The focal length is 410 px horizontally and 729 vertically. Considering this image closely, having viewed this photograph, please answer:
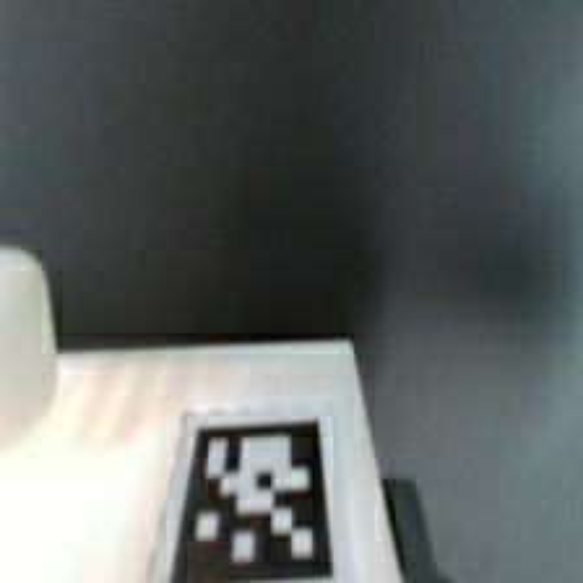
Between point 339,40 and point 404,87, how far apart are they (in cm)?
1.4

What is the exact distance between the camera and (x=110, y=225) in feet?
0.29

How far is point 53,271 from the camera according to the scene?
9.0 cm

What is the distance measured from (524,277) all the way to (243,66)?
0.07 m

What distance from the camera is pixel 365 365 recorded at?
94 millimetres

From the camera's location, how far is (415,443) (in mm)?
98

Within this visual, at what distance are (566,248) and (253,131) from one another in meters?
0.07

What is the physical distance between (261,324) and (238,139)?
0.02 m

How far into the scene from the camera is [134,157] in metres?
0.09

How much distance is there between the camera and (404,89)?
82mm

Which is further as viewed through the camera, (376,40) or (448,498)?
(448,498)

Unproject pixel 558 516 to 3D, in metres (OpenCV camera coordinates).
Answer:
(0.065, 0.032, 0.103)

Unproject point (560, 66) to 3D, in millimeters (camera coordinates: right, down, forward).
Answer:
(52, -24, 81)

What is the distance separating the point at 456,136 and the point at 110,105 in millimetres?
70

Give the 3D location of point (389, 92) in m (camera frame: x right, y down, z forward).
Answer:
(0.019, -0.022, 0.082)

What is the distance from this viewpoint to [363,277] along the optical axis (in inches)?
3.54

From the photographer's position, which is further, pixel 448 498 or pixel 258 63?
pixel 448 498

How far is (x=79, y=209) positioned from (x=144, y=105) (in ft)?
0.06

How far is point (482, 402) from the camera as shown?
0.10m

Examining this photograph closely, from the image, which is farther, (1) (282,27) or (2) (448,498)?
(2) (448,498)

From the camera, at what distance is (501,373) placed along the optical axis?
0.10m
